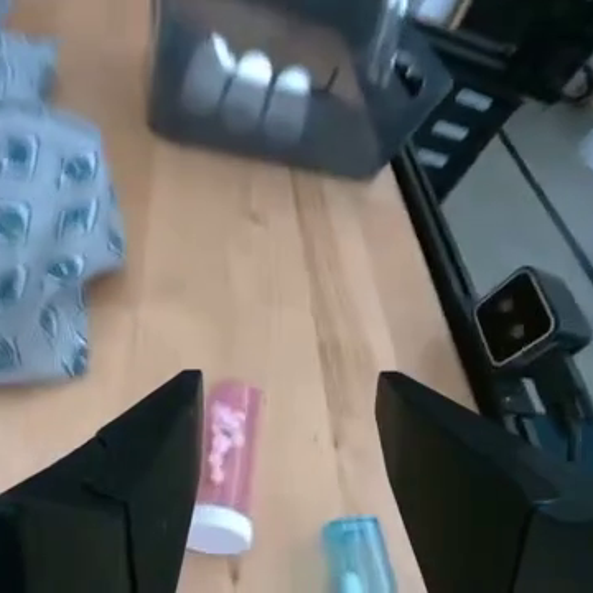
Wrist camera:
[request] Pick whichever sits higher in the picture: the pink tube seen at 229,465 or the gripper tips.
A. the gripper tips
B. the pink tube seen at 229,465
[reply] A
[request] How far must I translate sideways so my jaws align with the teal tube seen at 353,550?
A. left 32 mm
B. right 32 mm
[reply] B
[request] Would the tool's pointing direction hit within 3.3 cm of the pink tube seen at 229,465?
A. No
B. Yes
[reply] A
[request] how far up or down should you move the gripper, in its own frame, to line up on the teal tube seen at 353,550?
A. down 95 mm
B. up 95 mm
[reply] A
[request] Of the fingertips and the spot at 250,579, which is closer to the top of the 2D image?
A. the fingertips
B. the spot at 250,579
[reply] A
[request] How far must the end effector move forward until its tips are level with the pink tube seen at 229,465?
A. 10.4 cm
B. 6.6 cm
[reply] B
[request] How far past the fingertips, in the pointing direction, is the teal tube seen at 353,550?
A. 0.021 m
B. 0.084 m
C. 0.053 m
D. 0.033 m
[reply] C
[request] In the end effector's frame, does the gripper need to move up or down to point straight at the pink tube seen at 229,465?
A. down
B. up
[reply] A
